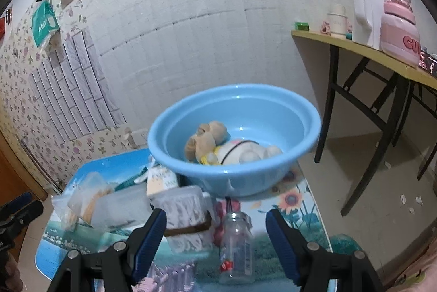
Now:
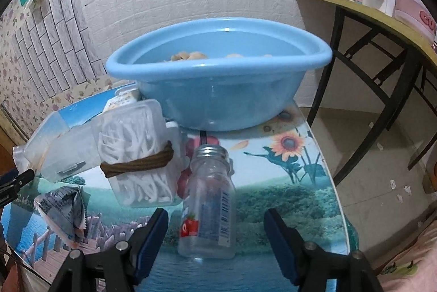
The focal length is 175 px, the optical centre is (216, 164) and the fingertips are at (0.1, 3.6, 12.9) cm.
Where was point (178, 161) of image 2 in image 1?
[213, 222]
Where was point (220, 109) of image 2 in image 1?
[240, 183]
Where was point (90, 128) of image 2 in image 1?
[136, 193]
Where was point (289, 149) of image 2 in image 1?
[291, 204]
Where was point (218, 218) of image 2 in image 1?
[244, 259]
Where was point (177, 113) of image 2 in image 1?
[209, 186]
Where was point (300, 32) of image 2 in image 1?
[300, 99]
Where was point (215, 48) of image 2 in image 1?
[230, 114]
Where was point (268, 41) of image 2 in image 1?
[273, 107]
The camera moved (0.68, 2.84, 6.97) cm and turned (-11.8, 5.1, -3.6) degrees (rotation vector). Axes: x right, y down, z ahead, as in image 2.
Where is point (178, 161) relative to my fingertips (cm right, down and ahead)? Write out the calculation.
Match in image 1: (213, 222)
Lens distortion: small
Without the rotation = (213, 222) rotated by (11.8, -5.1, 3.6) degrees = (195, 184)
Parallax in y = 184 - 161 = 23 px
Pixels from centre = 184 - 164 = 20 px
Depth = (focal length * move down - pixels from centre * move ahead) / parallax = (175 * 2.84 - 20 * 6.97) / 23 = (497 - 139.4) / 23 = 357.6 / 23 = 15.5 cm
Right of the camera = (x - centre x) * depth / focal length = (178 - 216) * 15.5 / 175 = -3.4 cm
Down from the camera = (y - centre y) * depth / focal length = (161 - 164) * 15.5 / 175 = -0.3 cm
From the fingertips = (right, down, depth) - fingertips = (-3.4, -0.3, 15.5) - (0.1, 3.6, 12.9) = (-3.5, -3.9, 2.6) cm
If I closed now, would that point be between the fingertips? no
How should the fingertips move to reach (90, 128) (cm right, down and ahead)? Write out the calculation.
Match in image 1: (136, 193)
Lens distortion: too large to triangulate
Depth: about 17.0 cm
Right of the camera: about -15.4 cm
Down from the camera: about -4.4 cm
From the fingertips = (right, down, depth) - fingertips = (-15.4, -4.4, 17.0) - (0.1, 3.6, 12.9) = (-15.5, -8.0, 4.1) cm
If I closed now, would that point be between the fingertips? no
